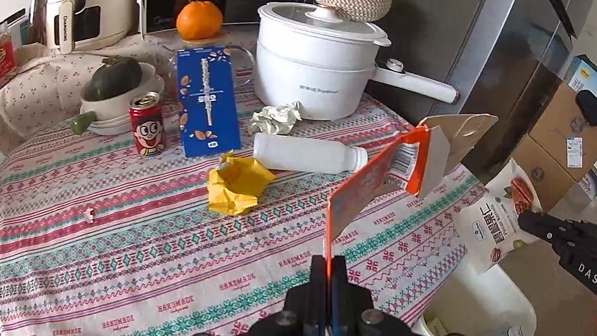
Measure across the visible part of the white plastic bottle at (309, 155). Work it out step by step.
Actual span ≈ 4.7 cm
Endpoints: (308, 172), (312, 138)
Apparent span = sqrt((312 - 308)^2 + (172 - 138)^2) = 34 px
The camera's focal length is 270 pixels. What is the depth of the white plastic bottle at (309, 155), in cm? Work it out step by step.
Depth = focal length * actual span / apparent span = 270 * 4.7 / 34 = 37.3 cm
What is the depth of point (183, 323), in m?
0.211
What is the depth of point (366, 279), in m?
0.299
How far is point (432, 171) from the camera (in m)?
0.154
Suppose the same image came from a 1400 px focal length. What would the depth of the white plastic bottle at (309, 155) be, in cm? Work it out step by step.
Depth = focal length * actual span / apparent span = 1400 * 4.7 / 34 = 193.5 cm
